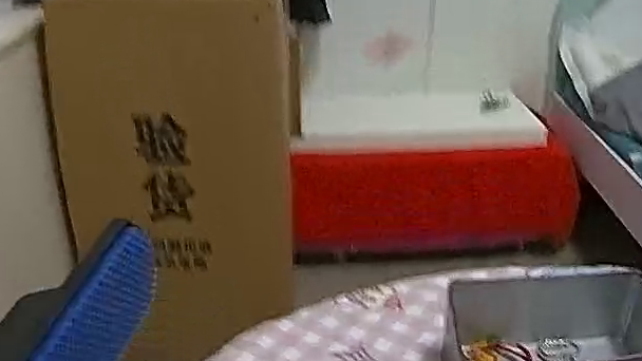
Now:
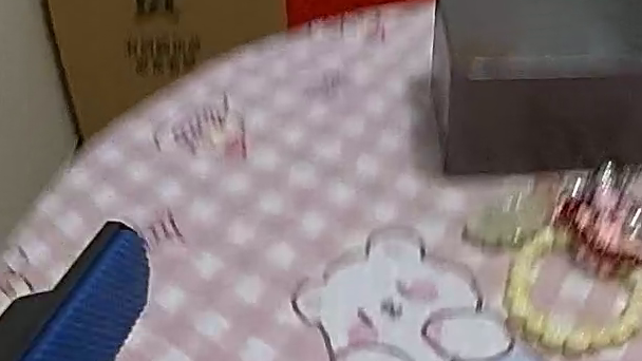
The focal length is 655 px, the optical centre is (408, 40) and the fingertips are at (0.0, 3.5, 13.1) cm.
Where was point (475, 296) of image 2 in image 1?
out of view
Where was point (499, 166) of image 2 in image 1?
out of view
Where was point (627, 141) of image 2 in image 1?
out of view
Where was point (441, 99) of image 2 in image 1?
out of view
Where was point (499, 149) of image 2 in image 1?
out of view
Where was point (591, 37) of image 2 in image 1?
[575, 317]
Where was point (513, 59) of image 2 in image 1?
[510, 346]
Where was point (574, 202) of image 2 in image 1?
out of view
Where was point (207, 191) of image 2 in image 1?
out of view
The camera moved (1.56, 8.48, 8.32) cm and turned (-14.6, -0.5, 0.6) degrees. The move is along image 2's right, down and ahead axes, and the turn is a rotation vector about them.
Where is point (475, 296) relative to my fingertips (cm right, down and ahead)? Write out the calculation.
Match in image 1: out of view, so can't triangulate
Depth by eye ≈ 26.0 cm
Right of the camera ≈ 2.8 cm
Down from the camera ≈ 10.8 cm
From the fingertips = (right, down, depth) - fingertips = (2.8, 10.8, 26.0) - (0.0, 3.5, 13.1) = (2.8, 7.3, 12.9) cm
Is that point where the fingertips would close? no
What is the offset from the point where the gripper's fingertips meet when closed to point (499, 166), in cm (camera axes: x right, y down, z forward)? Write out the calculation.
Match in image 1: out of view, so can't triangulate
Depth by eye ≈ 32.2 cm
Right of the camera ≈ 4.6 cm
Down from the camera ≈ 6.3 cm
From the fingertips = (right, down, depth) - fingertips = (4.6, 6.3, 32.2) - (0.0, 3.5, 13.1) = (4.6, 2.8, 19.1) cm
Is that point where the fingertips would close? no
